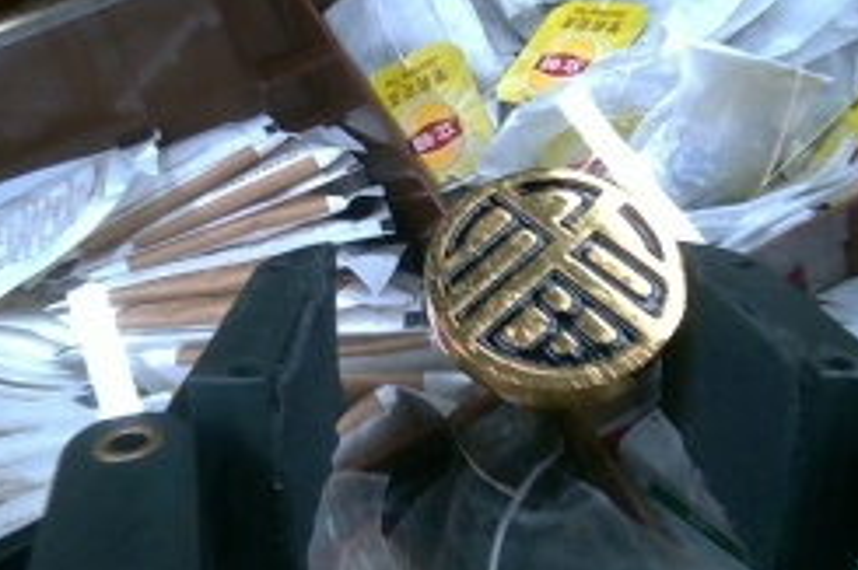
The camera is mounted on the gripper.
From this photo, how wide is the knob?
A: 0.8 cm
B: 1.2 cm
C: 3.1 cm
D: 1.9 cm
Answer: C: 3.1 cm
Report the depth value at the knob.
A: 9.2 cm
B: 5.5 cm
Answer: A: 9.2 cm
